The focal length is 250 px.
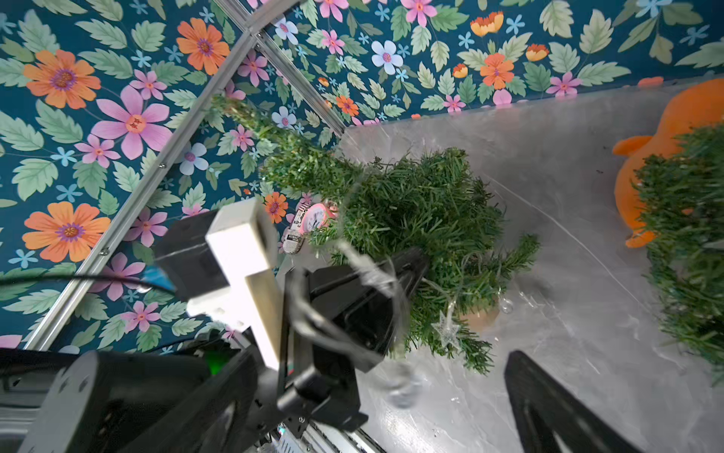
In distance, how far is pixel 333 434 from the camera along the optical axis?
0.499m

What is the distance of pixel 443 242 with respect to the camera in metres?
0.219

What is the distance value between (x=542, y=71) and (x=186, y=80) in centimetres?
83.9

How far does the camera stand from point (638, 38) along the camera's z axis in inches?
16.46

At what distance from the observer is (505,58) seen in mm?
535

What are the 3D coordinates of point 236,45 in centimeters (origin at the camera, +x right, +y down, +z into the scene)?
(-38.5, -45.6, 70.6)

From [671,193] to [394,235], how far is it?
23.3 centimetres

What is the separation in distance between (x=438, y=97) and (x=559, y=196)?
39.8 centimetres

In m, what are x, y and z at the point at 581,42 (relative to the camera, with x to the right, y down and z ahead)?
(0.373, -0.300, 0.455)

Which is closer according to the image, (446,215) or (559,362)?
(446,215)

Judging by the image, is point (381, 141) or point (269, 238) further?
point (381, 141)

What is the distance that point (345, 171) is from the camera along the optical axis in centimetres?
20.0

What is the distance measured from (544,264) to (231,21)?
36.89 inches

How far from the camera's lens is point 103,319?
589mm

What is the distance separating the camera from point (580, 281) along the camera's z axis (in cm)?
39.0

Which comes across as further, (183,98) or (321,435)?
(183,98)

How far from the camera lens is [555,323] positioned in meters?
0.385
